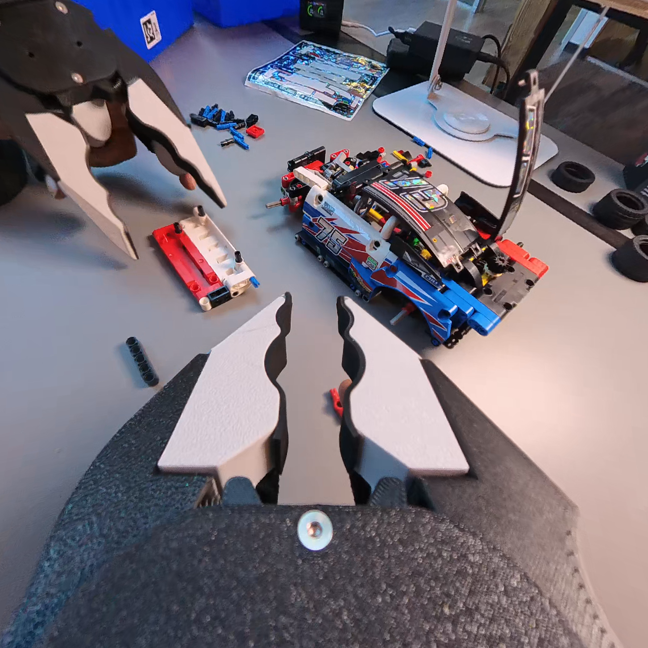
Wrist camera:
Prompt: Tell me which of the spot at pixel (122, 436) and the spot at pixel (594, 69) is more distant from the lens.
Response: The spot at pixel (594, 69).

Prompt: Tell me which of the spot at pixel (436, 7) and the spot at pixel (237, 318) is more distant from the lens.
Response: The spot at pixel (436, 7).

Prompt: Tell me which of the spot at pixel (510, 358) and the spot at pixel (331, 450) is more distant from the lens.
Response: The spot at pixel (510, 358).

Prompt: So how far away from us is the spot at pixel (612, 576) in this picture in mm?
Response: 172 mm.

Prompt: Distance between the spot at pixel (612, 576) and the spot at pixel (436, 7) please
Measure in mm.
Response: 4286 mm.

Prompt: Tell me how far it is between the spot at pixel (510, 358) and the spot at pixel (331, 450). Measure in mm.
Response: 162 mm.

